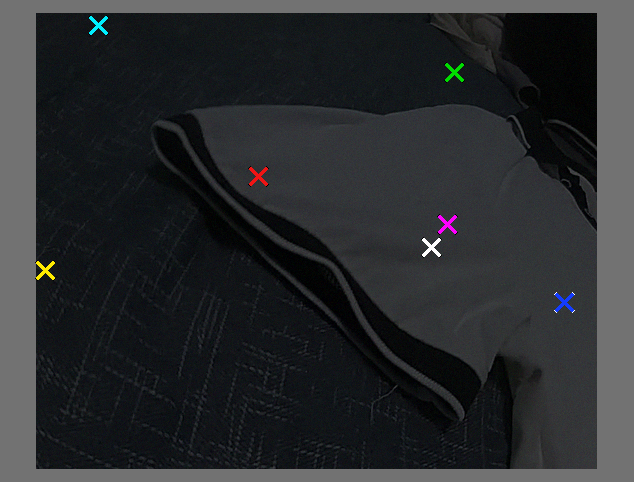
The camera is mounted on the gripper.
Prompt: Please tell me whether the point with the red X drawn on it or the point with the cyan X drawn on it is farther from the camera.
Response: point with the cyan X drawn on it

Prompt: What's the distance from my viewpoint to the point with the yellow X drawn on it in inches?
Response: 5.3

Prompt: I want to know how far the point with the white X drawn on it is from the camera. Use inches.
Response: 8.0

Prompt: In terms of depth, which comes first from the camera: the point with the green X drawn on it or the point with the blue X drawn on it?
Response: point with the blue X drawn on it

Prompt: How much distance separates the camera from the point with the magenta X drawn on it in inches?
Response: 9.0

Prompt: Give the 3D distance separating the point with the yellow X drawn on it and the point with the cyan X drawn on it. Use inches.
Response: 8.1

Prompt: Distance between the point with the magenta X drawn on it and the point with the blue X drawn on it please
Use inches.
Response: 3.3

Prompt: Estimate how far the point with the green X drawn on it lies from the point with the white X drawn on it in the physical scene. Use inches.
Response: 14.4

